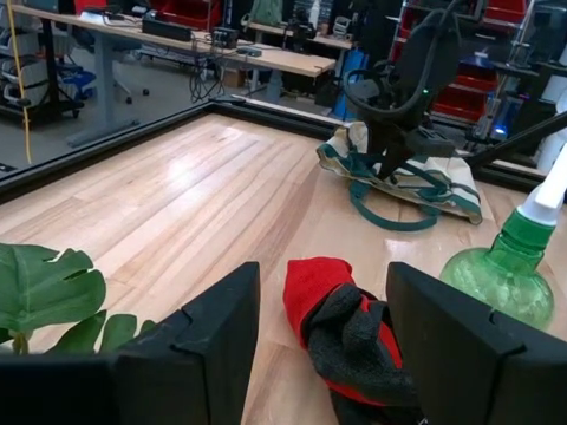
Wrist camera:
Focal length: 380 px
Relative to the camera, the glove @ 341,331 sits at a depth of 9.4 inches.
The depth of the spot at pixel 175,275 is 13.1 inches.
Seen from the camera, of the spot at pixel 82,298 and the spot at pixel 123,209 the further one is the spot at pixel 123,209.
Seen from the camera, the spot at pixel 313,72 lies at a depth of 80.8 inches.
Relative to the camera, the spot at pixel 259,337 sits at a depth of 11.3 inches.
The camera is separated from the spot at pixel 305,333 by 10.4 inches.
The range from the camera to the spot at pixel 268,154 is 24.9 inches.
